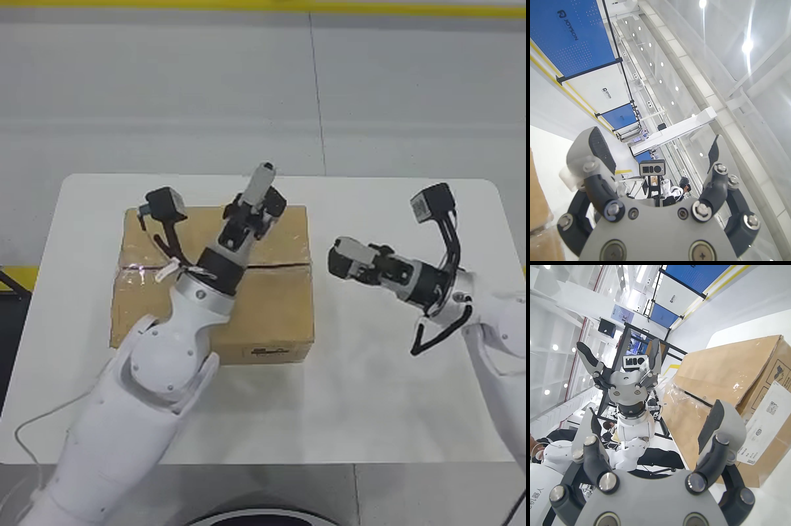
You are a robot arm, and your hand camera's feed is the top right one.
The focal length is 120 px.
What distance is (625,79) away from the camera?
2.46 metres

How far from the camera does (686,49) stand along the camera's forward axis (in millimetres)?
6451

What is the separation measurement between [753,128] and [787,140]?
1.45 metres

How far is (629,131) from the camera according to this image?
482.0cm

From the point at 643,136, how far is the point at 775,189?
681.2cm

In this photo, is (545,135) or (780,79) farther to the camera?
(780,79)

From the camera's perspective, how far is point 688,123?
20.255 ft

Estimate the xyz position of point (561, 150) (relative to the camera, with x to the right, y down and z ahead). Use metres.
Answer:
(-0.427, 0.088, 0.490)

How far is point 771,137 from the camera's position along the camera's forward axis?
480.9 cm

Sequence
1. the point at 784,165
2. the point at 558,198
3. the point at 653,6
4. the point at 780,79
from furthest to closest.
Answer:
1. the point at 653,6
2. the point at 784,165
3. the point at 780,79
4. the point at 558,198

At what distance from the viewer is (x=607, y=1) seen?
20.194 feet

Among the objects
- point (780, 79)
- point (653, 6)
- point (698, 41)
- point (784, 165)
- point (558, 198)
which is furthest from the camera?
point (653, 6)

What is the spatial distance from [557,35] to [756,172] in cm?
780.2

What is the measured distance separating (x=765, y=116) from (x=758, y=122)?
0.43 meters

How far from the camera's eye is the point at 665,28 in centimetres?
671.1

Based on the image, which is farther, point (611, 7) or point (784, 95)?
point (611, 7)

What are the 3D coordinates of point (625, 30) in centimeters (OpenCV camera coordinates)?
(-260.9, -733.2, 825.9)

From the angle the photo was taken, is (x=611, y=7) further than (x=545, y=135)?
Yes

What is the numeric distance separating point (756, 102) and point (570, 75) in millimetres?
6420

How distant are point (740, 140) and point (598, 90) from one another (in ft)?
20.83

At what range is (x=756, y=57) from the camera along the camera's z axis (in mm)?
4118

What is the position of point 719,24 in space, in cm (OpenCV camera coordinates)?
(248.6, -444.8, 466.7)

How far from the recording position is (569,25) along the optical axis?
4.375 feet
